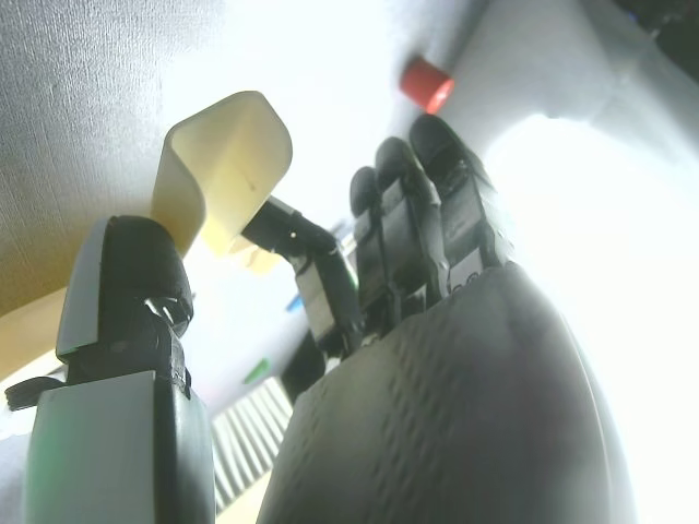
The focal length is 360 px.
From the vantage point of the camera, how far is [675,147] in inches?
10.53

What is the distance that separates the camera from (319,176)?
0.934 feet

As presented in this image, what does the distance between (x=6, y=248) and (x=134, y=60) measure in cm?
8.3

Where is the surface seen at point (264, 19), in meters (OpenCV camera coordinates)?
(-0.046, -0.109, 0.149)

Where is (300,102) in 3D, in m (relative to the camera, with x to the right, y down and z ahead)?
(-0.041, -0.101, 0.204)

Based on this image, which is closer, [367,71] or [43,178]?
[43,178]

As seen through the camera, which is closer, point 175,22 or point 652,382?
point 175,22

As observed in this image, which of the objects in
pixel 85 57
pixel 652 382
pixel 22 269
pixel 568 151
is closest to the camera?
pixel 85 57

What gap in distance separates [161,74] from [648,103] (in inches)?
12.69

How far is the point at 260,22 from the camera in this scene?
0.489 ft

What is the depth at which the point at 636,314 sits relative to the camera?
367 mm

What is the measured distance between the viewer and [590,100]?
0.919 ft

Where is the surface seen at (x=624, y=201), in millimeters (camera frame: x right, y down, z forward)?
(213, -66, 305)

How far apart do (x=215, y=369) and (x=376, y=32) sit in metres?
0.374

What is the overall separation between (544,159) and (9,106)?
346 mm

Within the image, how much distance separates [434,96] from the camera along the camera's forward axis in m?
0.275

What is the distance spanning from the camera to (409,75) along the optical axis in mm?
276

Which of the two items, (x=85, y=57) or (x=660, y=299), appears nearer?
(x=85, y=57)

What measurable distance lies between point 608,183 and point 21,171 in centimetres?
37.1

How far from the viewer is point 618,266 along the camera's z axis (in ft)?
1.136

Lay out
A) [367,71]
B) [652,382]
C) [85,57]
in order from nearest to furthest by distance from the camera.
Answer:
1. [85,57]
2. [367,71]
3. [652,382]

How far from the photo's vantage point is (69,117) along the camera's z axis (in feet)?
0.380

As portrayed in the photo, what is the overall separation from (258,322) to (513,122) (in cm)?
33.6
